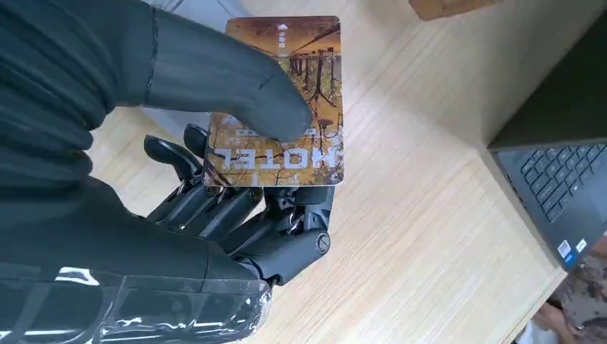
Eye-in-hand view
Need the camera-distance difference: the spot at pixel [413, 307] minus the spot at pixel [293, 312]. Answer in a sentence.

The spot at pixel [413, 307] is 6.5 cm farther back.

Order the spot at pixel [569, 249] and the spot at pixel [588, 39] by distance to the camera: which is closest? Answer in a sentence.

Pretty sure it's the spot at pixel [588, 39].

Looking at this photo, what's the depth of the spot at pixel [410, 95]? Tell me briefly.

Somewhere near 26.9 cm.

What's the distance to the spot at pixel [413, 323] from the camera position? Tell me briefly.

35.1 cm, roughly.

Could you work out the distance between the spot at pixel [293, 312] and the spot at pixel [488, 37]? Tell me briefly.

~30.7 cm

